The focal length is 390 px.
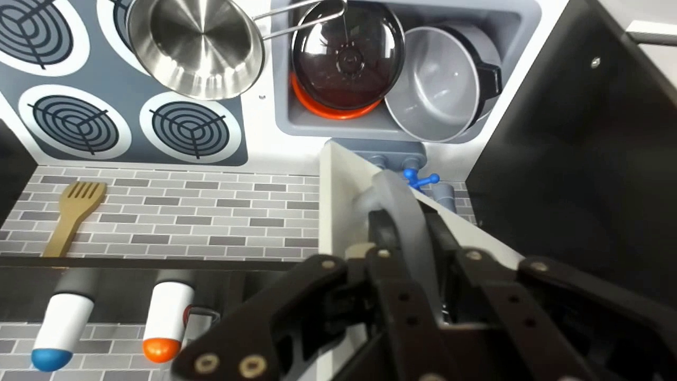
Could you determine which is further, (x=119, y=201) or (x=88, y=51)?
(x=119, y=201)

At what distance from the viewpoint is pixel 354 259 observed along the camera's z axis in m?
0.135

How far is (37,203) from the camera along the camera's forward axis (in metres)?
0.472

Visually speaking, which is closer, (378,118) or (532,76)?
(532,76)

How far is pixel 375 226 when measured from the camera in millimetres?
154

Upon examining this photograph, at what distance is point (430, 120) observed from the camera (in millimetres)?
472

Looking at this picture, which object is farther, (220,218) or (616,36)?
(220,218)

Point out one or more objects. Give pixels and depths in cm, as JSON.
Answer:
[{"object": "pan", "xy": [198, 50], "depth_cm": 37.9}, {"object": "lid", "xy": [349, 59], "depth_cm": 40.4}]

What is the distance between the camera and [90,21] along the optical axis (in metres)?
0.362

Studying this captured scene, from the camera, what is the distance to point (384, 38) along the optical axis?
1.299 ft

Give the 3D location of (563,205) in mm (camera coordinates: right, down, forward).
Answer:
(207, 12, 356)

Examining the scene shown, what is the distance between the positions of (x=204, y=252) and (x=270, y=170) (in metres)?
0.138

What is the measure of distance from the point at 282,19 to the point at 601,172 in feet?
1.001

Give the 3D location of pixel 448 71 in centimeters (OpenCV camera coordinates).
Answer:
(12.6, -13.8, 44.3)

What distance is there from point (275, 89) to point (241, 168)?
142mm

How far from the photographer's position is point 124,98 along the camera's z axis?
0.429 meters

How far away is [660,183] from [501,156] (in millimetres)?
208

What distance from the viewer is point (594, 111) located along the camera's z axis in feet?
1.065
